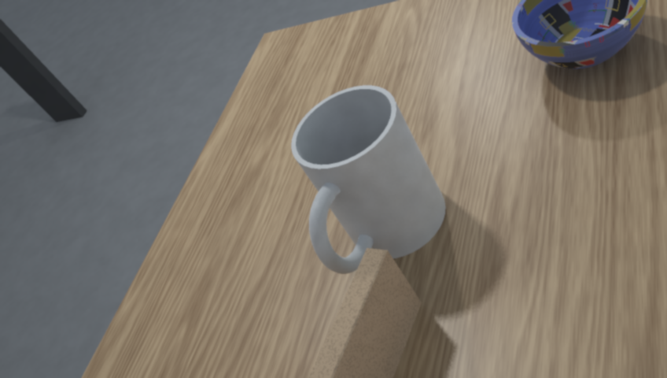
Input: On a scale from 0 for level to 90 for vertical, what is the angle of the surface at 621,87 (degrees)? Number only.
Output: 0
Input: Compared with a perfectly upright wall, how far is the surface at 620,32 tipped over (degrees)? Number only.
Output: 8
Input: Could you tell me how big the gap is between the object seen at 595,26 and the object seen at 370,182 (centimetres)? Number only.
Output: 10.9
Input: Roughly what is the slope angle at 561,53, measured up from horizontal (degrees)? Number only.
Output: 80
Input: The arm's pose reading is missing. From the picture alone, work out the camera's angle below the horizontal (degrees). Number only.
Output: 40
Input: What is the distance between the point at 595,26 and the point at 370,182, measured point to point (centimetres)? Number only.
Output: 23.1
